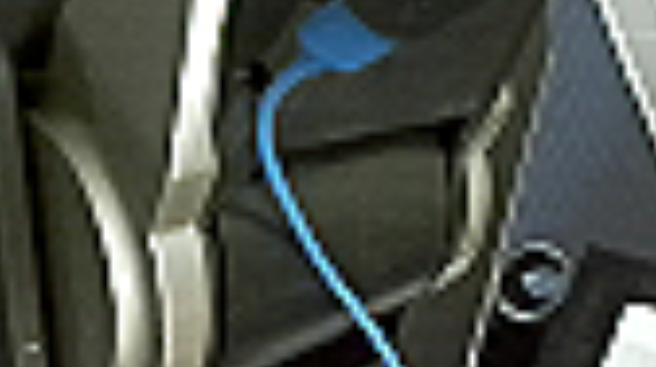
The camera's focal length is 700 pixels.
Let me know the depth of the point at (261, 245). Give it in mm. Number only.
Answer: 226
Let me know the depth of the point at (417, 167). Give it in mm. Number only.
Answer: 274
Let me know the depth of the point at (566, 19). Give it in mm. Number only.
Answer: 1123
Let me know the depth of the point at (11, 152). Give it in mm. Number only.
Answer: 225
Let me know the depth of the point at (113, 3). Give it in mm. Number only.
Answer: 198
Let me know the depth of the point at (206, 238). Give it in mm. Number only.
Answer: 213
